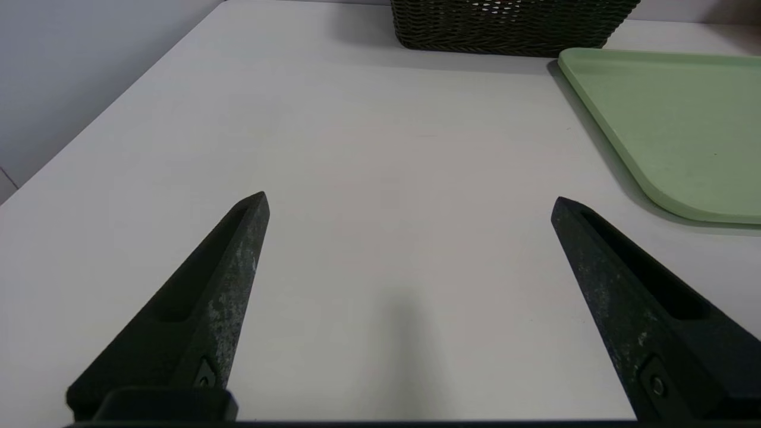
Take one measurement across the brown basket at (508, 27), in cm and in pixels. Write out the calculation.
True size ≈ 23.4 cm
Opposite edges: (395, 28), (615, 28)
Size in pixels = 615 - 395 = 220 px
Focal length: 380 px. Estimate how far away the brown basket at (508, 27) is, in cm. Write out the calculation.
Depth = focal length × true size / size in pixels = 380 × 23.4 / 220 = 40.4 cm
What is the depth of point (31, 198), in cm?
24.5
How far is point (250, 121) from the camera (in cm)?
31.9
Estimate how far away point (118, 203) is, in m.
0.244
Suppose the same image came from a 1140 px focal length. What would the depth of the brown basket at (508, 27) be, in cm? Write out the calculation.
Depth = focal length × true size / size in pixels = 1140 × 23.4 / 220 = 121.3 cm
